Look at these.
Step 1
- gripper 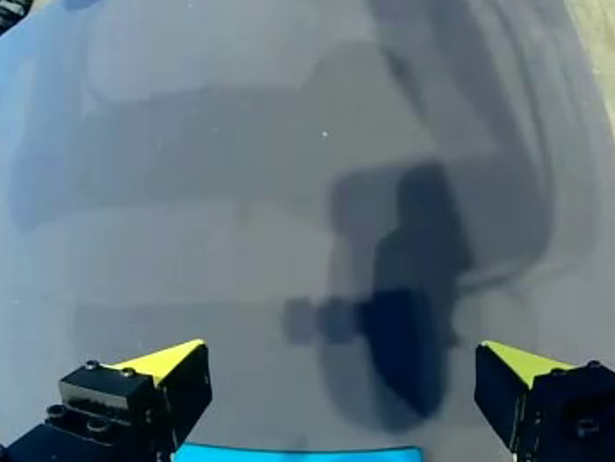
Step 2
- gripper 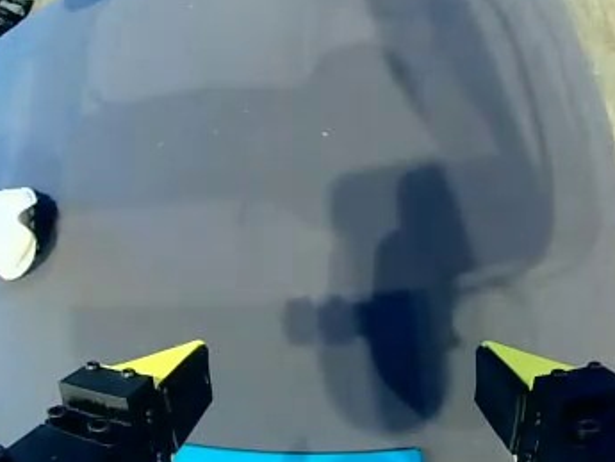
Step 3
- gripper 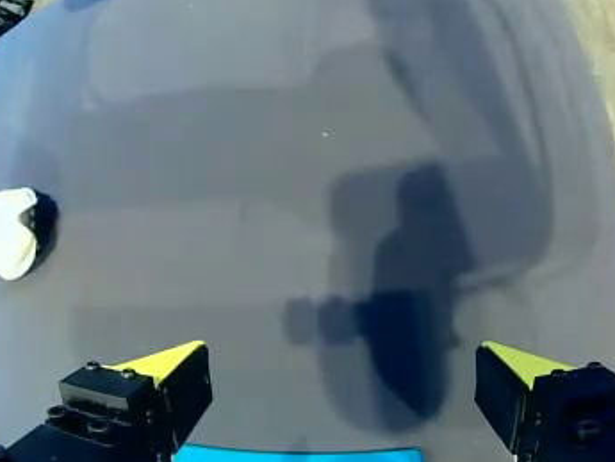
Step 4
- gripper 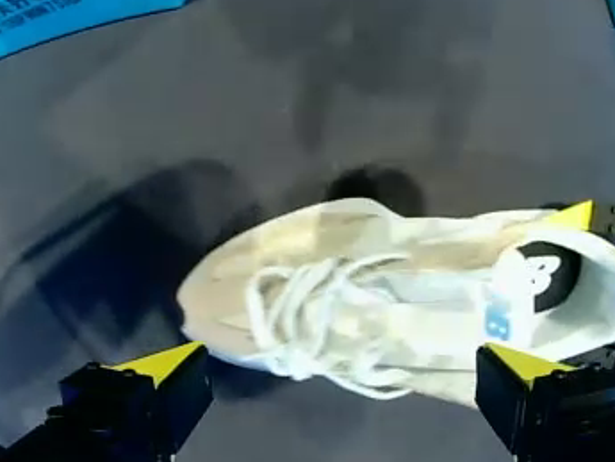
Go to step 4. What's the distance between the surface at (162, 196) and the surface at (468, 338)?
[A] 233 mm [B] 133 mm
A
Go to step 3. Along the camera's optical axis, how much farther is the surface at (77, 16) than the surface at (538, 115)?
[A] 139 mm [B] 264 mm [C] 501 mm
A
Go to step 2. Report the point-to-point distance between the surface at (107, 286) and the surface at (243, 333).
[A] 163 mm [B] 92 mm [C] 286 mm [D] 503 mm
A
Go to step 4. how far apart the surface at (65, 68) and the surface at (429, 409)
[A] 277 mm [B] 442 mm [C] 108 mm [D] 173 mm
B
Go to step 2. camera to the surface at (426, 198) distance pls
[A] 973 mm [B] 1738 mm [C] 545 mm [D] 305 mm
D
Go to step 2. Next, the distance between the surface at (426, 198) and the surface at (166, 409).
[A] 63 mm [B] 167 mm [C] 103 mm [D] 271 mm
D
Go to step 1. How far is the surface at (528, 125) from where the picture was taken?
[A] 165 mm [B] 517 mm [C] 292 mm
C
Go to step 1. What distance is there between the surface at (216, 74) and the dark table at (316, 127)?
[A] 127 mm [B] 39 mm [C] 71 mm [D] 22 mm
A
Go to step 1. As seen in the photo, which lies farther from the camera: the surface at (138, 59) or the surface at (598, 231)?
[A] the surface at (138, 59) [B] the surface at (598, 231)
A
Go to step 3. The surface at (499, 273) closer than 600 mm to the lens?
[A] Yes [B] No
A
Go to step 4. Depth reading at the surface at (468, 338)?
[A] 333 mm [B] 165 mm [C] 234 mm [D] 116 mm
B
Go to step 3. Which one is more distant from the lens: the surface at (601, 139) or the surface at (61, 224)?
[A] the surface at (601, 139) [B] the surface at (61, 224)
B
